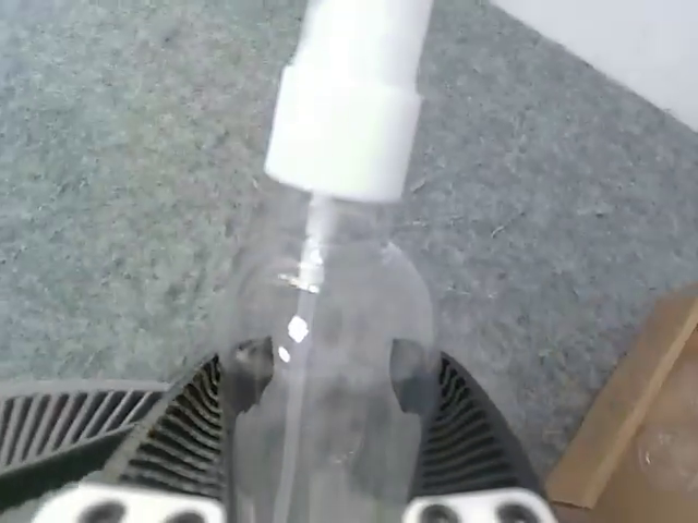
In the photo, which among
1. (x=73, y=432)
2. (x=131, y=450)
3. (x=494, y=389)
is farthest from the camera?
(x=494, y=389)

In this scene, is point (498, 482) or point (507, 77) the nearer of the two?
point (498, 482)

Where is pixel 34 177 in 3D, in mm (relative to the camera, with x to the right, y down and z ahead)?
(-229, -60, 348)

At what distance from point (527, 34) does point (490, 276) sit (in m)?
0.262

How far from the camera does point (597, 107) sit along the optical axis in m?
0.451

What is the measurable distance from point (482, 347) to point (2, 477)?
0.985ft

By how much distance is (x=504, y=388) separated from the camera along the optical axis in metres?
0.347

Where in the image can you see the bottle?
[327, 316]

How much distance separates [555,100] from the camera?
45.0cm

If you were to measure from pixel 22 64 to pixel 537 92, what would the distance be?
1.421ft

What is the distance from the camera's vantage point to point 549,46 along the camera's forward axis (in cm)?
47.7

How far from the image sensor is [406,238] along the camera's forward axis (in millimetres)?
391

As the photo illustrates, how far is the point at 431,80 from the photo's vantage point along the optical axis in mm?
453

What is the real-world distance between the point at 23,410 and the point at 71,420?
0.038ft

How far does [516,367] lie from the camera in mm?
354

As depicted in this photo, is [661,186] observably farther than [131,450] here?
Yes

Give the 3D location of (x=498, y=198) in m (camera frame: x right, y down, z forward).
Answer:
(0.117, -0.053, 0.408)

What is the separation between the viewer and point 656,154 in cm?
43.3
